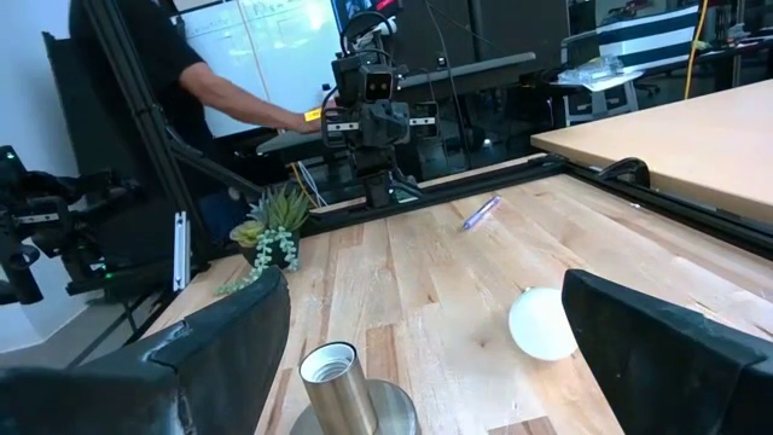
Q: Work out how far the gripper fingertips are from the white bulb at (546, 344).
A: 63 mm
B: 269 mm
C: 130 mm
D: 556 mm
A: B
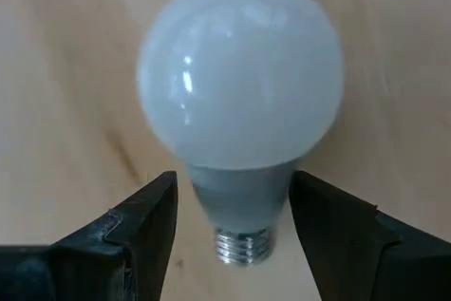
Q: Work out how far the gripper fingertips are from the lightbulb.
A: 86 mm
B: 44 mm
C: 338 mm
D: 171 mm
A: B
